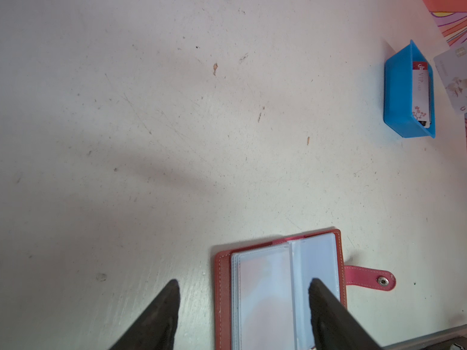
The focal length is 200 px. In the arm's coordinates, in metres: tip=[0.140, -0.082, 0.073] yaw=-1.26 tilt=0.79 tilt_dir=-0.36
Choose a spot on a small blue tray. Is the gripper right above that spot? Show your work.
Small blue tray: pixel (398, 118)
Spot straight below the gripper: (194, 260)
Error right in the image ≈ 0.302 m
Error up in the image ≈ 0.159 m
Image right, in the arm's axes = (cos(yaw), sin(yaw)) = (cos(-1.26), sin(-1.26)) = (0.306, -0.952)
Image up, in the arm's axes = (-sin(yaw), cos(yaw)) = (0.952, 0.306)
Move = error right * image right + error up * image up = 0.302 * (0.306, -0.952) + 0.159 * (0.952, 0.306) = (0.244, -0.239) m
New position = tip + move = (0.140, -0.082) + (0.244, -0.239) = (0.384, -0.321) m
Length of the move = sqrt(0.244^2 + (-0.239)^2) = 0.342 m
Lined up (within 0.02 m)? 0.342 >= 0.02, so no
